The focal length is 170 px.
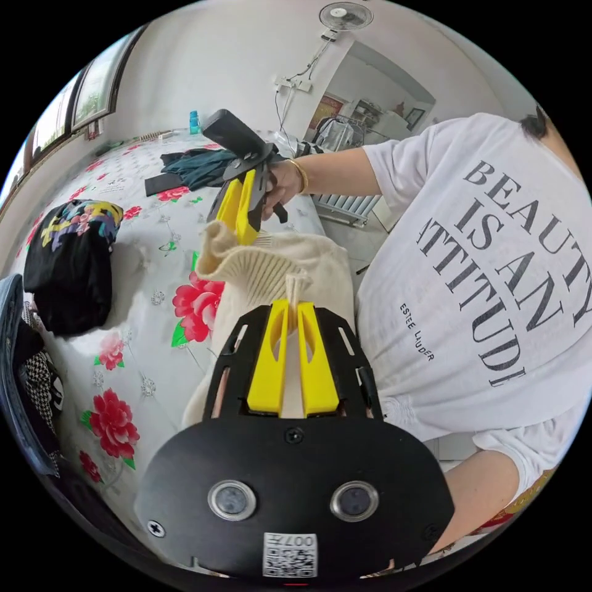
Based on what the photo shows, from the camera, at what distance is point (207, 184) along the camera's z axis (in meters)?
0.573

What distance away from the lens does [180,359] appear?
0.274 metres

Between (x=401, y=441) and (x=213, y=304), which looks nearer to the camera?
(x=401, y=441)

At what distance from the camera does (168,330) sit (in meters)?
0.291

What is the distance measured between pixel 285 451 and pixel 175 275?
1.427 feet

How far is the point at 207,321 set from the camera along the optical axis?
31.9 centimetres

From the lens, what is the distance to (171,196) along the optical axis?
49.3 centimetres

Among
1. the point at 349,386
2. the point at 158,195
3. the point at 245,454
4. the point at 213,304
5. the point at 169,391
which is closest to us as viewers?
the point at 245,454

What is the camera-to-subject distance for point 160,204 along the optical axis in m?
0.459

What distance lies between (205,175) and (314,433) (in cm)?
87.8

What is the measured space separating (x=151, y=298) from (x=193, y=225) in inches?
10.71

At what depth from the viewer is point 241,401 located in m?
0.061

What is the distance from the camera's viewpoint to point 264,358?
79 mm

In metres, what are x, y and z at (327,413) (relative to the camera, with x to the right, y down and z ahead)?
(0.012, 0.045, 0.061)

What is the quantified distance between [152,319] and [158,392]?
150 millimetres

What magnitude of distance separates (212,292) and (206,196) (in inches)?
17.91

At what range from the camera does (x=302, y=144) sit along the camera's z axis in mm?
1247

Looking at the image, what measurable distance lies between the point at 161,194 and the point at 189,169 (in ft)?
0.664

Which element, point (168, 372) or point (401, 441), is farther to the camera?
point (168, 372)

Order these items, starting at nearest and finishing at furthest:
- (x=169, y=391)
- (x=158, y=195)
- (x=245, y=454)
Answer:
1. (x=245, y=454)
2. (x=169, y=391)
3. (x=158, y=195)

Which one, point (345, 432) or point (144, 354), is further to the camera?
point (144, 354)

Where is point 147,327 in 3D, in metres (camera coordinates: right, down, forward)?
(-0.312, 0.054, 0.278)

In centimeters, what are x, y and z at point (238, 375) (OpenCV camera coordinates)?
(-2.6, 3.3, 7.0)
